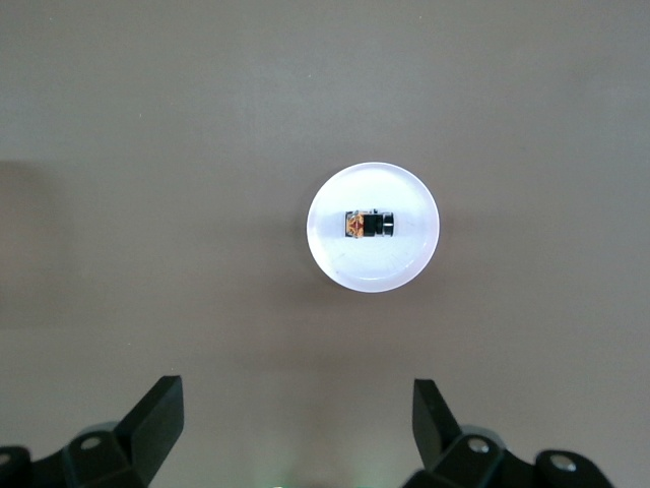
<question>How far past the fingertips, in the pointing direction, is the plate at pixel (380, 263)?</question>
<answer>41.9 centimetres</answer>
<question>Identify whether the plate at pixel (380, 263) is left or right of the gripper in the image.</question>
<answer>right</answer>
